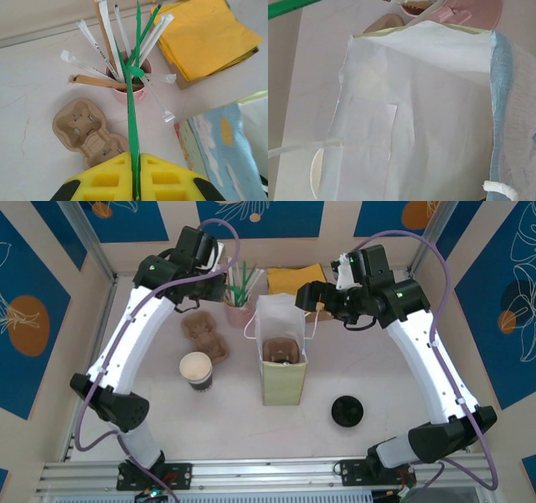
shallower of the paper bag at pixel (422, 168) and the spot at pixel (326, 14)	The paper bag at pixel (422, 168)
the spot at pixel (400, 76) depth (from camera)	260 mm
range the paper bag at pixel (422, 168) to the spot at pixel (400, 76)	89 mm
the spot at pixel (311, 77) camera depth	733 mm
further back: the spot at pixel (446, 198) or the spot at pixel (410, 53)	The spot at pixel (446, 198)
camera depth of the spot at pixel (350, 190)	236 mm
